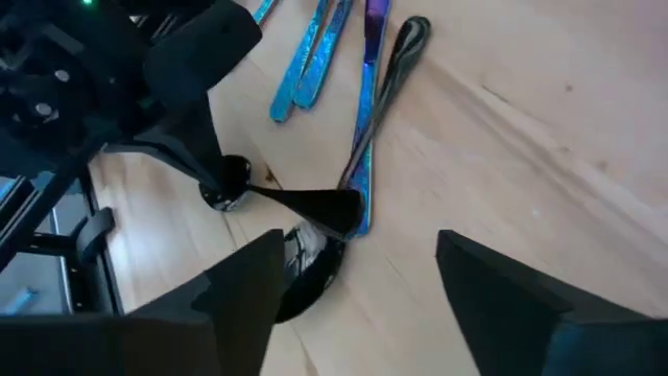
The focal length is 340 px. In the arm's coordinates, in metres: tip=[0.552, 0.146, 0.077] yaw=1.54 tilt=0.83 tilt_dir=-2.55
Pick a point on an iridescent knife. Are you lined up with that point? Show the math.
Iridescent knife: at (314, 76)
Where the gripper would land if lowered vertically: (436, 260)
Offset right in the image ≈ -0.076 m
Offset up in the image ≈ 0.134 m
Image right, in the arm's axes = (cos(yaw), sin(yaw)) = (cos(1.54), sin(1.54)) = (0.031, 1.000)
Image up, in the arm's axes = (-sin(yaw), cos(yaw)) = (-1.000, 0.031)
Move = offset right × image right + offset up × image up = -0.076 × (0.031, 1.000) + 0.134 × (-1.000, 0.031) = (-0.136, -0.072) m
Target = tip + move = (0.552, 0.146) + (-0.136, -0.072) = (0.416, 0.074) m
Distance to move = √((-0.136)² + (-0.072)²) = 0.154 m
Lined up (within 0.02 m)? 0.154 ≥ 0.02, so no
